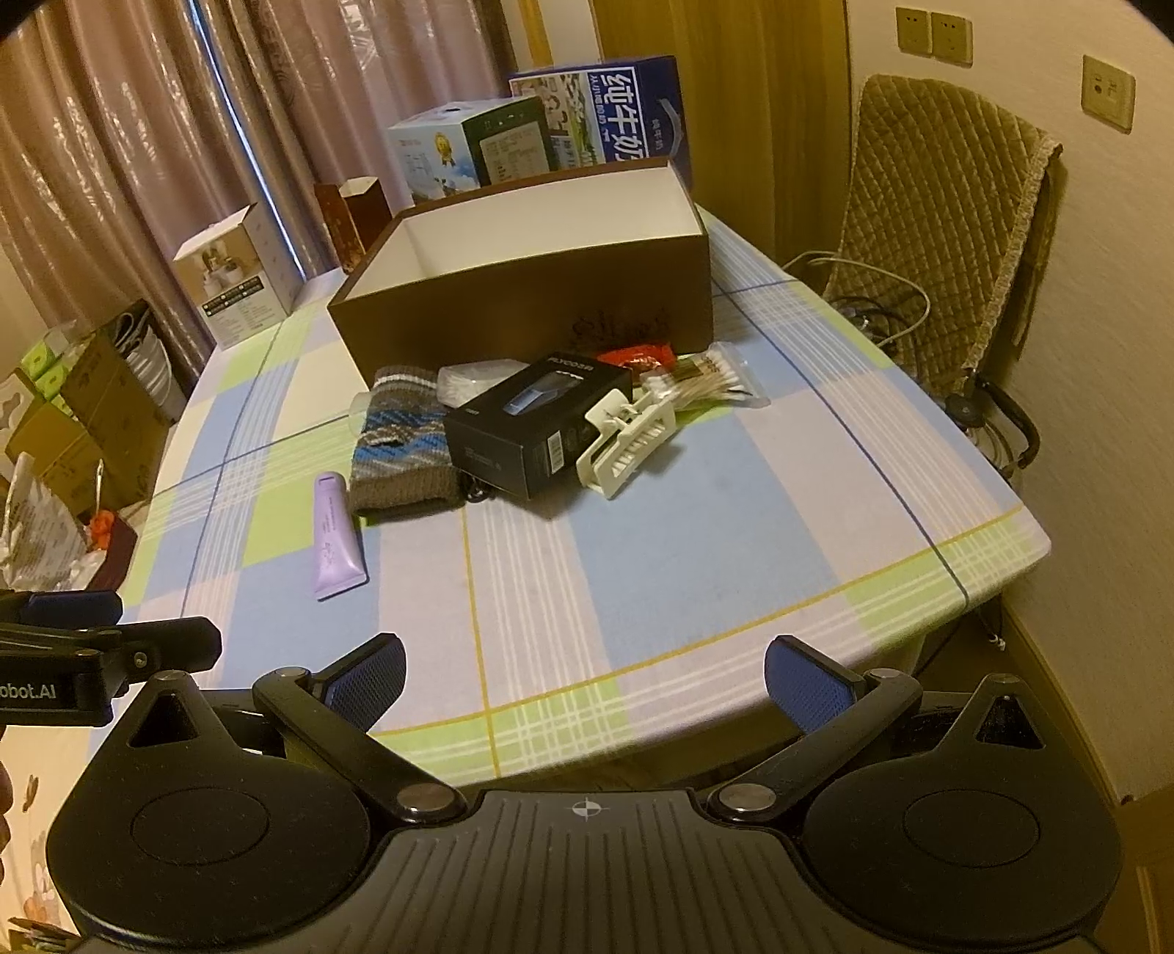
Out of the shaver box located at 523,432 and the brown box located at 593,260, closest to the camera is the shaver box.
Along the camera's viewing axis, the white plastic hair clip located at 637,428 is 37.1 centimeters out.
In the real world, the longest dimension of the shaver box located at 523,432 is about 14.4 centimeters.
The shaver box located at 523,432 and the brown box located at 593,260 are 16.5 centimeters apart.
